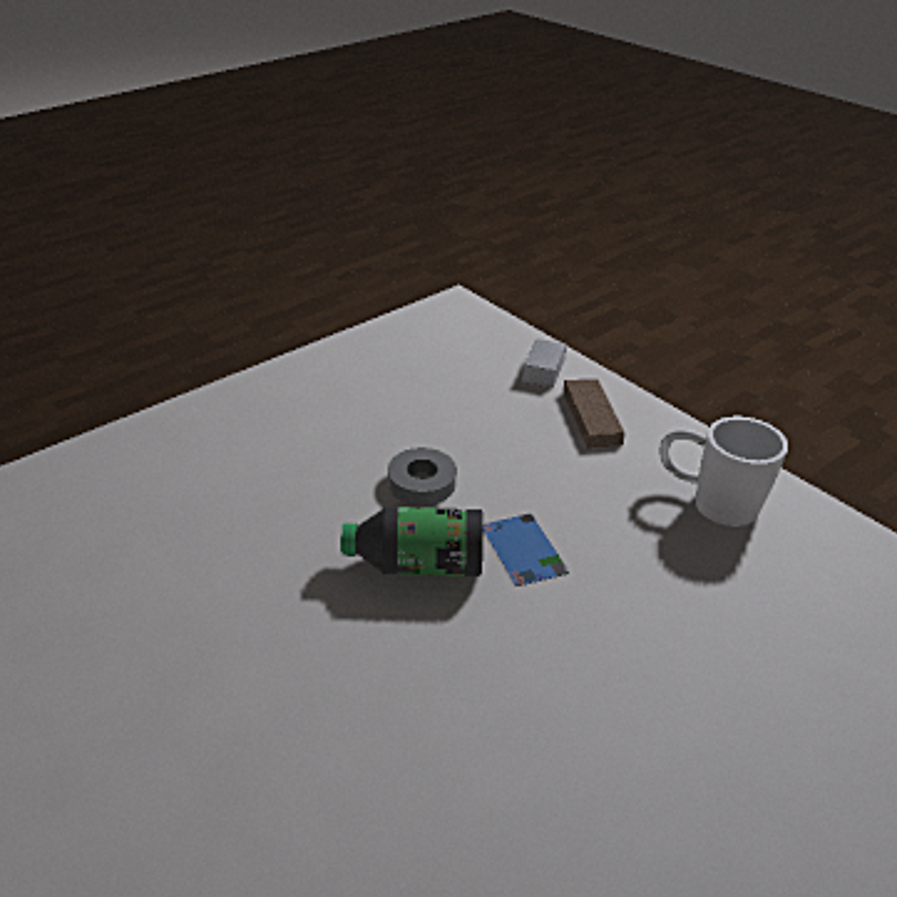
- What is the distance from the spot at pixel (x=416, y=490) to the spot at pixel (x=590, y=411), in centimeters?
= 23.6
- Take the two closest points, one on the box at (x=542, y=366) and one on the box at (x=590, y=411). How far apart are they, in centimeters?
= 1.3
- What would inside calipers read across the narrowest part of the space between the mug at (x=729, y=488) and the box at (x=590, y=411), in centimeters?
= 6.4
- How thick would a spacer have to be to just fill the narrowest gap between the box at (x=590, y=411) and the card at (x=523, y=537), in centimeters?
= 12.8
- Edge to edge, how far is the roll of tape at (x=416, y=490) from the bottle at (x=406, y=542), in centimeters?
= 5.3
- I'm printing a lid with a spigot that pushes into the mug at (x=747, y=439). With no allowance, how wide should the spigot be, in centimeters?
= 6.3
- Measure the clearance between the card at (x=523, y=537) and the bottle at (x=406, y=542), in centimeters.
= 1.7
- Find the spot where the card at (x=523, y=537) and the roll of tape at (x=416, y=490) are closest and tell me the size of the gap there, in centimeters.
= 5.0
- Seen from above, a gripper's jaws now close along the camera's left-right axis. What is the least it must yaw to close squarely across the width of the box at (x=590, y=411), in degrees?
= 10
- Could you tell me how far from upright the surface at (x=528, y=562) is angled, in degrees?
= 90
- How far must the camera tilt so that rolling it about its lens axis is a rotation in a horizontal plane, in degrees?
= 52
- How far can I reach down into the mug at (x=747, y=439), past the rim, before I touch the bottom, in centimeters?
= 8.0
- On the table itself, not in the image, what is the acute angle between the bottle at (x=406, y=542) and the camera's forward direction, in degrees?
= 88
